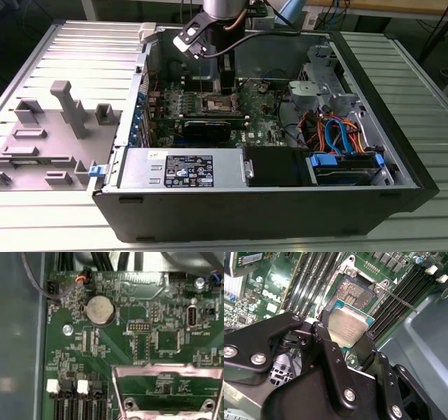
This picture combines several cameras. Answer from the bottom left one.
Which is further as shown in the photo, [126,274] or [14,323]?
[126,274]

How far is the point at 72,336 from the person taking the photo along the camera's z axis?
0.235 meters

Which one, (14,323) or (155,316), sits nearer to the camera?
(14,323)

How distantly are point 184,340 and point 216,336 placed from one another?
23 mm

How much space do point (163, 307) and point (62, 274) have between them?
79mm

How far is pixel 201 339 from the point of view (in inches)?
8.57

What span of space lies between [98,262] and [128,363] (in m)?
0.083

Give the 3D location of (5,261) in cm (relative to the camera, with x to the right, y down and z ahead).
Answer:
(-5.9, -4.1, 19.1)

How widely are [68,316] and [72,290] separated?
19mm

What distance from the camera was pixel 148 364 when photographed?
222 millimetres

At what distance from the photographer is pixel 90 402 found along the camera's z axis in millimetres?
221

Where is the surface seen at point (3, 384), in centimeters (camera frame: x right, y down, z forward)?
(-6.1, 2.8, 18.9)

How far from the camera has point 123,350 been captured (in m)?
0.227

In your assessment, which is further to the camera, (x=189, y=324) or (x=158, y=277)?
(x=158, y=277)

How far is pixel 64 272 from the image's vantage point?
0.243m

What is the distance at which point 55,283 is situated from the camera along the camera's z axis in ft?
0.770

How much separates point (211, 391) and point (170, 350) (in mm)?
41

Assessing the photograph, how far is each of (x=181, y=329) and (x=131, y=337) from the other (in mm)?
36

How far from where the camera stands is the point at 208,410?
208 millimetres

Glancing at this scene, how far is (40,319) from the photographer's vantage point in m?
0.234

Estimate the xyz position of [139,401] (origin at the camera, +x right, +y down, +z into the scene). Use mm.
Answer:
(19, 46, 220)
